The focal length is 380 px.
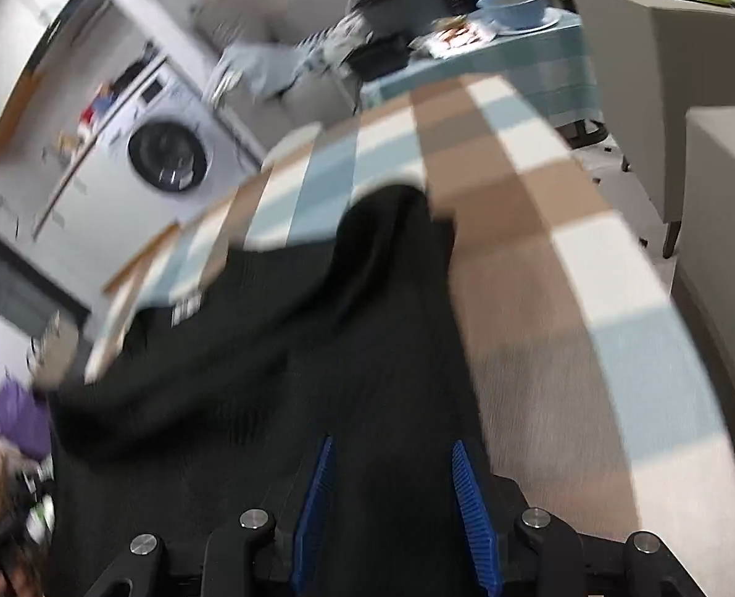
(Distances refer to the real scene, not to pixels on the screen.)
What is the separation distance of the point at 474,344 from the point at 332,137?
41.5 cm

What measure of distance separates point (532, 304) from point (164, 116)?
2448 millimetres

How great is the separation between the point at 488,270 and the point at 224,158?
2.428 m

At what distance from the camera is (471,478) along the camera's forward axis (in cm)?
9.0

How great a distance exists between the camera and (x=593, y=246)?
0.621ft

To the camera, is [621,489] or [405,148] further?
[405,148]

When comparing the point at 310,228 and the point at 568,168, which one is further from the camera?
the point at 310,228

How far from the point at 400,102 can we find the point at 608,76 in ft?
1.785

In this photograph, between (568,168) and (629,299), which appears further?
(568,168)

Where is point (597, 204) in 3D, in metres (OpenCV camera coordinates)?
(0.143, -0.065, 0.205)

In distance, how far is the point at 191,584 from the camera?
5.8cm

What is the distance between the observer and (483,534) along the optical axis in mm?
71

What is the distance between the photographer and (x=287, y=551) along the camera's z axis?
0.065 m

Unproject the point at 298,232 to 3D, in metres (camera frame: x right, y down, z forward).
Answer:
(-0.068, -0.067, 0.374)

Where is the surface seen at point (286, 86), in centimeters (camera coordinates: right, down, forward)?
(-42.9, -111.3, 172.2)

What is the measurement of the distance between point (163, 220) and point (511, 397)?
3.013m

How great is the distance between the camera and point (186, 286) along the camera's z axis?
1.582 ft

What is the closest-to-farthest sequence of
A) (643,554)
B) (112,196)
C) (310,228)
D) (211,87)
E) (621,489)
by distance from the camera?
(643,554)
(621,489)
(310,228)
(211,87)
(112,196)

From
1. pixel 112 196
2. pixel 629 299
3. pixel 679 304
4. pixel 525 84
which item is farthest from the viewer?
pixel 112 196

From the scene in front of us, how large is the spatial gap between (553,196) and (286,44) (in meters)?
2.648

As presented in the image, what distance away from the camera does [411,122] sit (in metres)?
0.407

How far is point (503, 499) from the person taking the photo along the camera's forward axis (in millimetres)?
79

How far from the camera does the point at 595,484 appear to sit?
120 mm
